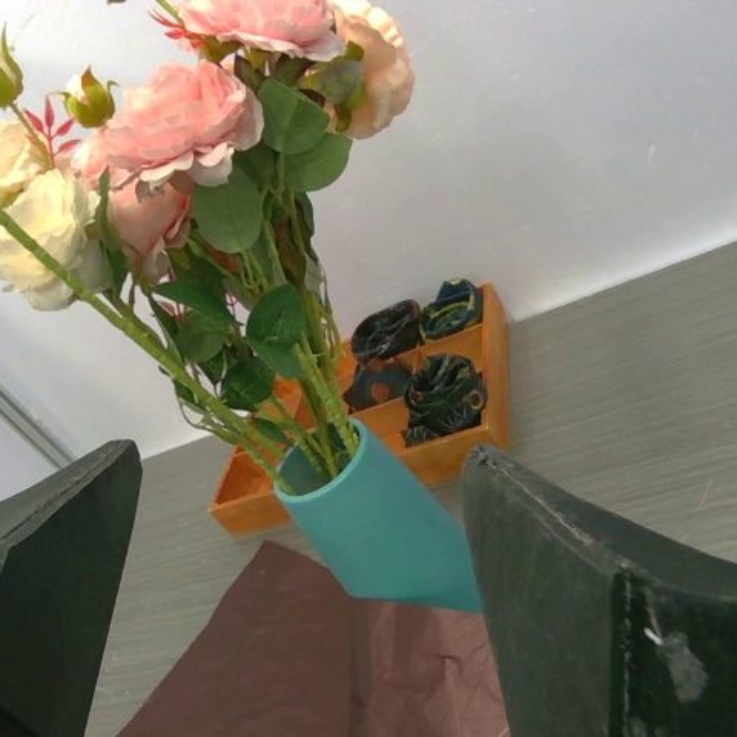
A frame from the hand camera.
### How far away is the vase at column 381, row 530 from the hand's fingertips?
Around 10.4 in, I'd say.

